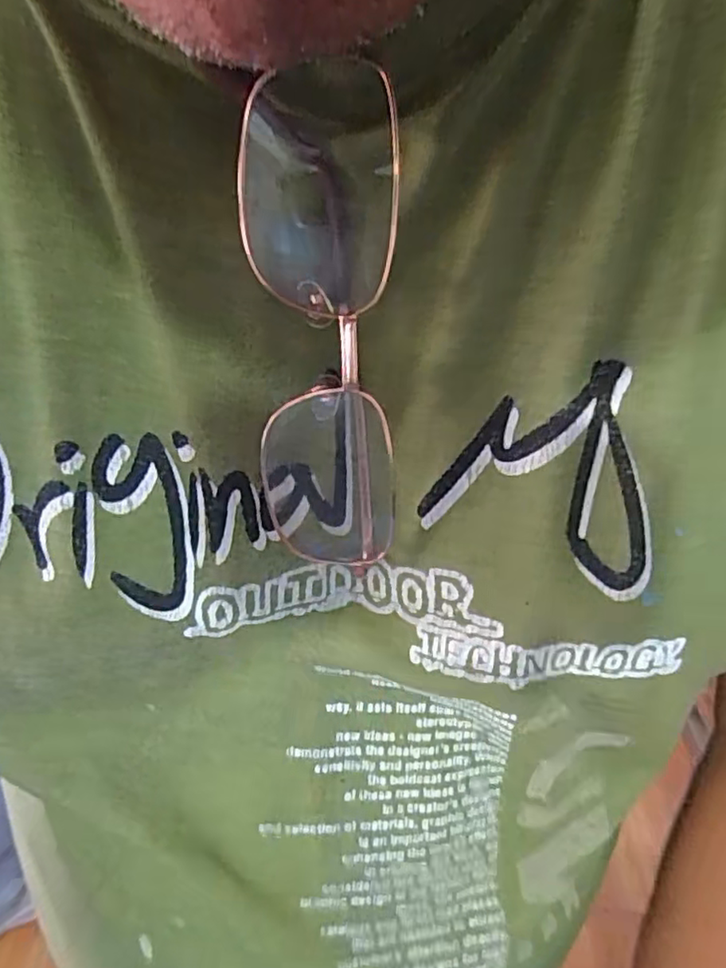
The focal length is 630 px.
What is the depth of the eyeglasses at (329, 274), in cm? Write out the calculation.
Endpoints: (318, 62), (318, 563)
True size ≈ 12.4 cm
Size in pixels = 563 − 62 = 501 px
Depth = focal length × true size / size in pixels = 630 × 12.4 / 501 = 15.6 cm
